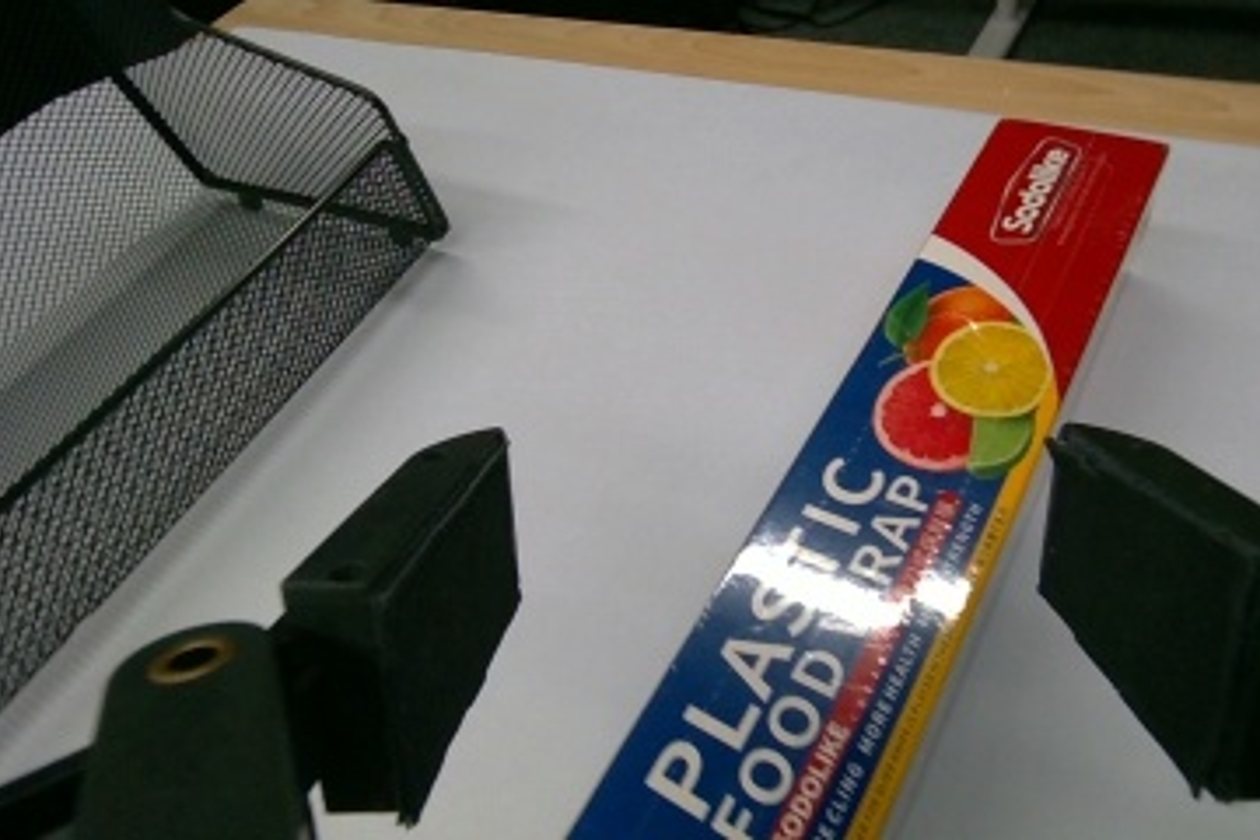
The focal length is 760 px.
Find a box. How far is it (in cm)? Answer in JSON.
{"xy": [782, 726], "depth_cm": 14.9}
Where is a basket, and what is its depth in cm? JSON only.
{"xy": [208, 215], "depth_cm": 39.5}
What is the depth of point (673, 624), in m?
0.23
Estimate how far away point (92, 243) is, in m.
0.38
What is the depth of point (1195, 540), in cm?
7.3
